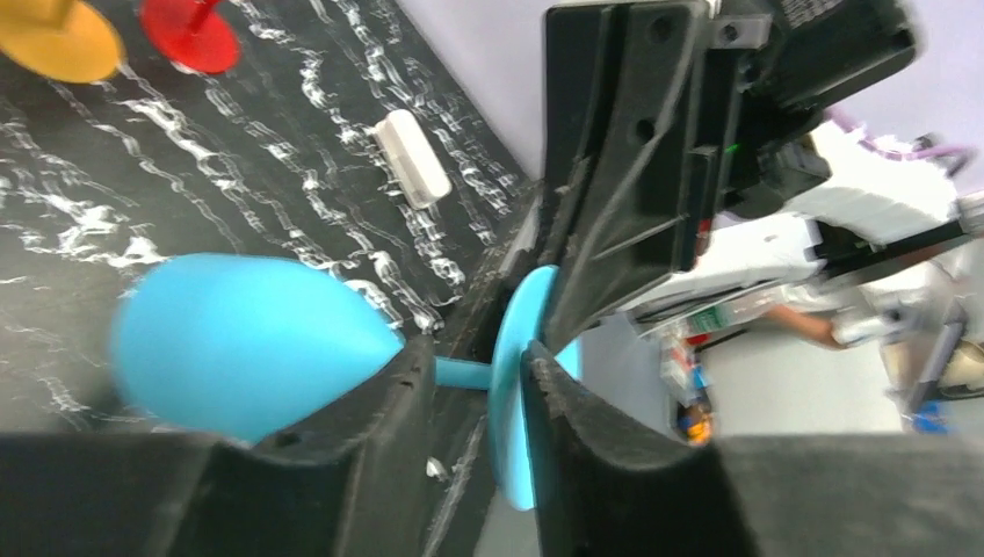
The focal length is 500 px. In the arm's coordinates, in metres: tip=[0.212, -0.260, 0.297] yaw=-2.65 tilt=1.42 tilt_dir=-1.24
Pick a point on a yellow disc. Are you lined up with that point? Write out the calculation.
Yellow disc: at (70, 52)
Where the gripper would land if lowered vertically: (164, 446)
Error right in the picture ~ -0.130 m
Error up in the picture ~ 0.256 m
Picture right, in the arm's axes = (cos(yaw), sin(yaw)) = (cos(-2.65), sin(-2.65)) = (-0.882, -0.472)
Picture up, in the arm's axes = (-sin(yaw), cos(yaw)) = (0.472, -0.882)
Move = error right * picture right + error up * picture up = -0.130 * (-0.882, -0.472) + 0.256 * (0.472, -0.882) = (0.235, -0.164) m
New position = tip + move = (0.212, -0.260) + (0.235, -0.164) = (0.447, -0.424) m
Distance to move = sqrt(0.235**2 + (-0.164)**2) = 0.287 m
Lined up (within 0.02 m)? 0.287 >= 0.02, so no
